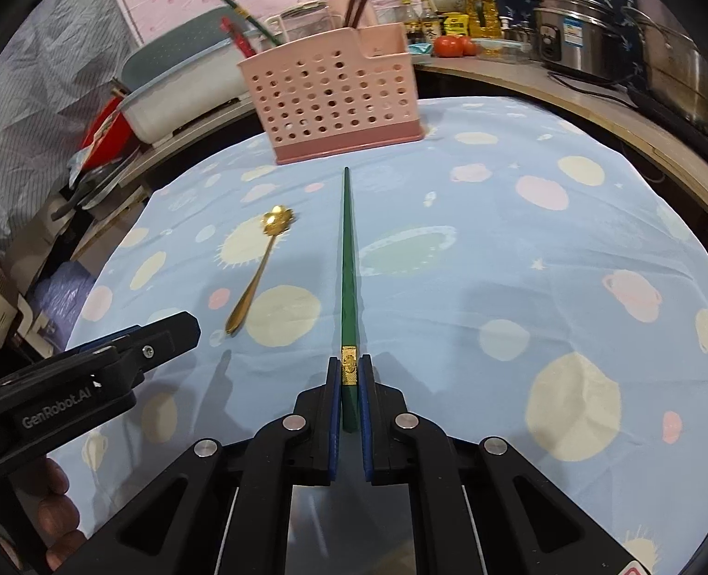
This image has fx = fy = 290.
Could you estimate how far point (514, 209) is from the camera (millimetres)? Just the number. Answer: 180
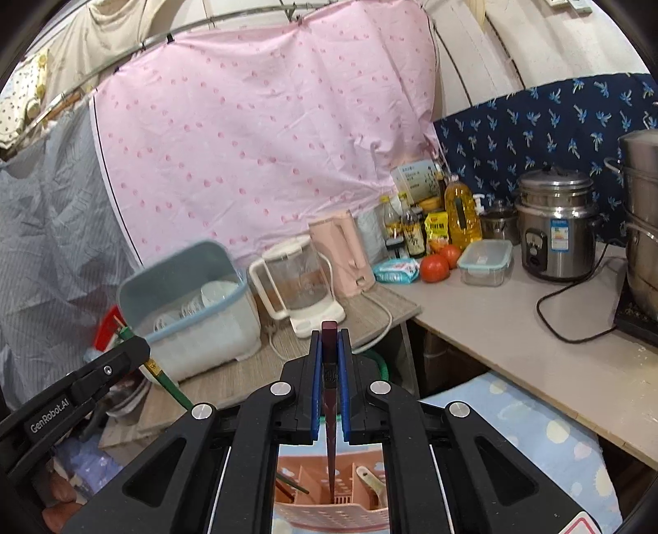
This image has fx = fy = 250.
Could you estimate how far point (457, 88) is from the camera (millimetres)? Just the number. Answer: 782
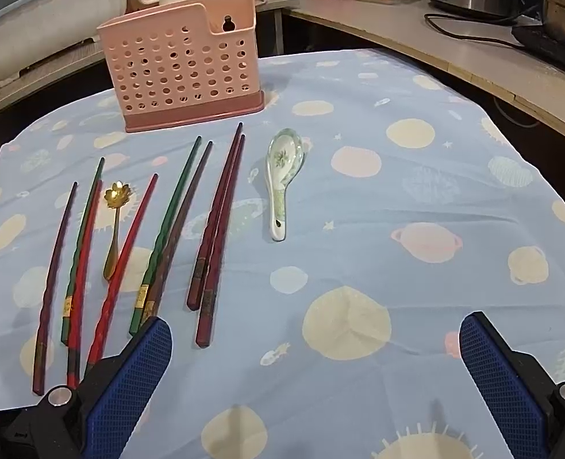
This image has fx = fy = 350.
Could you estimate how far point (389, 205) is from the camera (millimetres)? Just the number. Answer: 280
